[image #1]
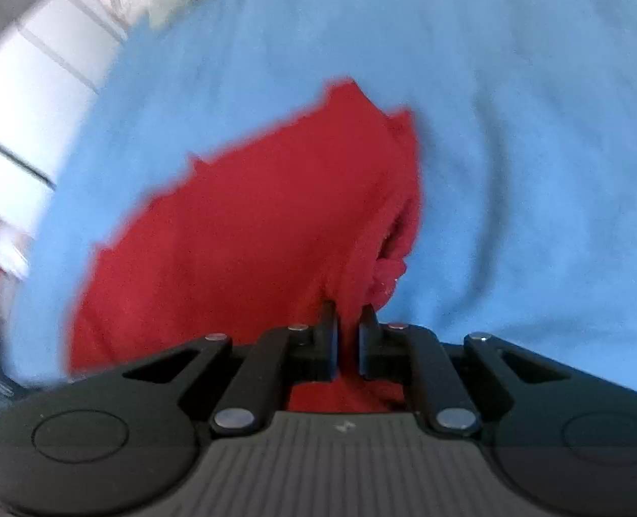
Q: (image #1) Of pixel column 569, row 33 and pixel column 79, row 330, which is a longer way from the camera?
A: Pixel column 79, row 330 is farther.
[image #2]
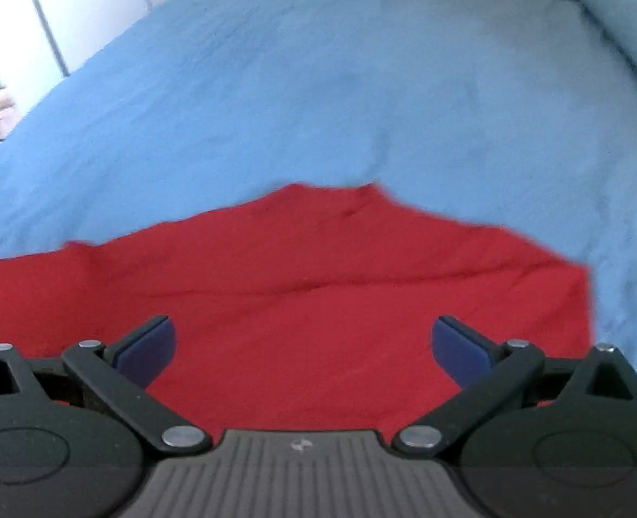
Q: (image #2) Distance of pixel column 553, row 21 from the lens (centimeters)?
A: The camera is 70.1 cm from pixel column 553, row 21.
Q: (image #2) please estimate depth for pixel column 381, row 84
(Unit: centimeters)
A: About 55.9 cm.
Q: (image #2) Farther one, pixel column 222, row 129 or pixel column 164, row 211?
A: Looks like pixel column 222, row 129.
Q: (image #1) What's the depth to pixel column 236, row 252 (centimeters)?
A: That's 25.7 cm.
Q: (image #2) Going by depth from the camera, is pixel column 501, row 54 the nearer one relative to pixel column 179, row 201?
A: no
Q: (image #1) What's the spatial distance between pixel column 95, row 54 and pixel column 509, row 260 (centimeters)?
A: approx 171.4 cm
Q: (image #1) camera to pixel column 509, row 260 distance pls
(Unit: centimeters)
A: 17.8 cm or so.
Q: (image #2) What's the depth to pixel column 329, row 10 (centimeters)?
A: Roughly 79.8 cm from the viewpoint.
